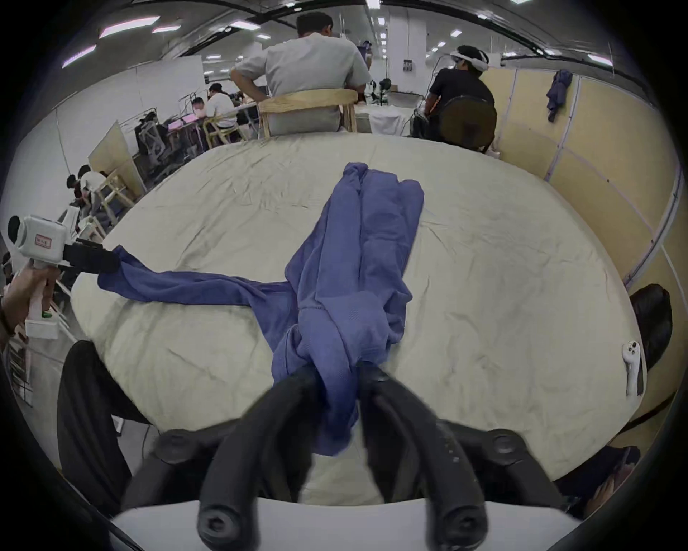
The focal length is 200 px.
1. Tell me the distance from the camera to the spot at x=345, y=111. I need it in millimeters. A rough figure will do.
about 916mm
2. Estimate how far from the lens the spot at x=481, y=196 is. I need it in millimeters. A rough figure will do.
about 418mm
3. Verify: the spot at x=297, y=137 has smaller depth from the camera than the spot at x=381, y=212.
nope
4. When you look at this photo, can you tell me which of the two, the spot at x=387, y=225 or the spot at x=399, y=316, is positioned farther away from the camera that took it?
the spot at x=387, y=225
